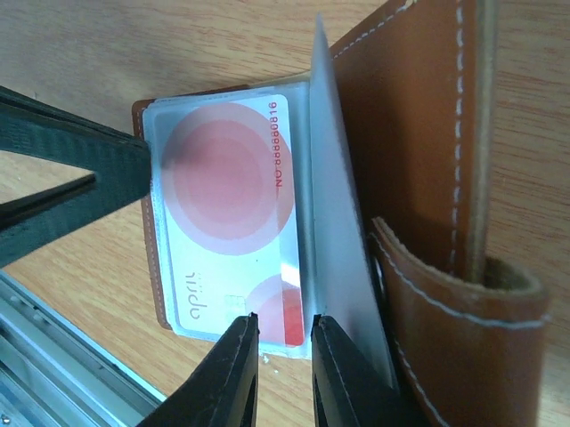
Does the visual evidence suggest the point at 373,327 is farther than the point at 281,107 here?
No

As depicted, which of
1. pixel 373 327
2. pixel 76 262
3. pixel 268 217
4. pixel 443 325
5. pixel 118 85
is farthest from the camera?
pixel 76 262

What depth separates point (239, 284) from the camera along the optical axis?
0.127m

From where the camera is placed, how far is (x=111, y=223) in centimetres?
17.7

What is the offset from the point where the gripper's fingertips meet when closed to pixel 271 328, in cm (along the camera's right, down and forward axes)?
(-0.5, 0.8, 2.9)

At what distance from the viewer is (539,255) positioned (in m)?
0.095

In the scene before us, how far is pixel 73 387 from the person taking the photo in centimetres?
22.1

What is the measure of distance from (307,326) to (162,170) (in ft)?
0.259

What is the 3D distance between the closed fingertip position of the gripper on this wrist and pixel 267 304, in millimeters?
28

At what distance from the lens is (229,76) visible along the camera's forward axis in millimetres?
131

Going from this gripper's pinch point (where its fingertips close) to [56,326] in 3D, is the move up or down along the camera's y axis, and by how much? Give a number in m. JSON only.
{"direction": "down", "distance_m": 0.047}

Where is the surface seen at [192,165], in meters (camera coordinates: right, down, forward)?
(-0.033, -0.017, 0.127)

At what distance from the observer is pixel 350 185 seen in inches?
3.12

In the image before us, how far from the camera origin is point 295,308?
0.120m

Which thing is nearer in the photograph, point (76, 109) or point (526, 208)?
point (526, 208)

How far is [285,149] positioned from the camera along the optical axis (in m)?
0.112

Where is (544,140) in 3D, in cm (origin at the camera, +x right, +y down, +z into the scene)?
(6.8, -1.8, 9.0)

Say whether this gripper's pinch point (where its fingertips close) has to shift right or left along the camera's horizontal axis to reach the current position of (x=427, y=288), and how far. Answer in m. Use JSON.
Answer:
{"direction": "right", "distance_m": 0.021}

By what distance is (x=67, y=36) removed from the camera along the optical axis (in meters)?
0.169

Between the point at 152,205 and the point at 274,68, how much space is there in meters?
0.071

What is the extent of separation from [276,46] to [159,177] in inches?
2.54

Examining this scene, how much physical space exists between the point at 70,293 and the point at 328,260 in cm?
17.5

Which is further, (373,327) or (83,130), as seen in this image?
(83,130)

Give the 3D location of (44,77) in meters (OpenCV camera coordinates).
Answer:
(-0.125, -0.070, 0.183)

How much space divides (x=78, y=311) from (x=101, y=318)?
0.070 feet

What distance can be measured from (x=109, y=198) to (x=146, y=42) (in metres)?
0.080

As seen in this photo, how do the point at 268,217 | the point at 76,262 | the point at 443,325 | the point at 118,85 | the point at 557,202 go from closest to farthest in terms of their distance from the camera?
1. the point at 443,325
2. the point at 557,202
3. the point at 268,217
4. the point at 118,85
5. the point at 76,262
